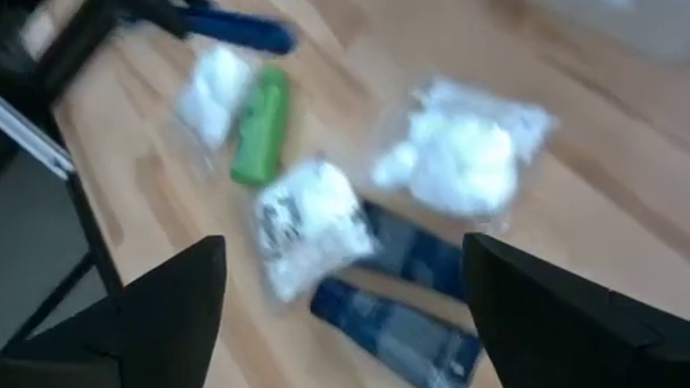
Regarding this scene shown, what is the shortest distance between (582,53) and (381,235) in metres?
0.17

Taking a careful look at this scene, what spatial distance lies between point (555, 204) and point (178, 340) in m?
0.25

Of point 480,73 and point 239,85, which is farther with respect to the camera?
point 239,85

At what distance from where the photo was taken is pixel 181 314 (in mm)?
79

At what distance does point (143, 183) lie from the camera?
44.2 centimetres

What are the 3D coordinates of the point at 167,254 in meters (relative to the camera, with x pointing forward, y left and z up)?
(0.402, 0.154, -0.052)

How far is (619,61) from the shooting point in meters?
0.29

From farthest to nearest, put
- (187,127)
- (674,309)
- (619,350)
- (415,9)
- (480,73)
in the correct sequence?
(187,127) → (415,9) → (480,73) → (674,309) → (619,350)

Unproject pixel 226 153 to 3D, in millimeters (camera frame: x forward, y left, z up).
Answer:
(403, 102, 35)

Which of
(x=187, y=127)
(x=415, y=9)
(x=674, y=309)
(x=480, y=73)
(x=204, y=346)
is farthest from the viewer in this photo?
(x=187, y=127)

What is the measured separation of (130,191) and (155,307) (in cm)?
41.6

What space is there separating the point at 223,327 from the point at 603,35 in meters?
0.32

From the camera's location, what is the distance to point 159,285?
0.08m

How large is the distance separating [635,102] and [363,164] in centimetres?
16.6

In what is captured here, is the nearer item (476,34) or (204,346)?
(204,346)

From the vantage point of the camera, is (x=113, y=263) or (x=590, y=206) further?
(x=113, y=263)

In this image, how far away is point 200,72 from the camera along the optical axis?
1.359ft

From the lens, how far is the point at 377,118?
348 mm

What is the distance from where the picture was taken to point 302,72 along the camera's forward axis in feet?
1.28

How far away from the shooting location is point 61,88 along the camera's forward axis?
1.794 ft

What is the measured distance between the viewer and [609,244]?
265 mm

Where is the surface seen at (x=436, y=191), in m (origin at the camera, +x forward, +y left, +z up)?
(0.287, -0.054, 0.001)

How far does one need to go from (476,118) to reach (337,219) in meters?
0.11
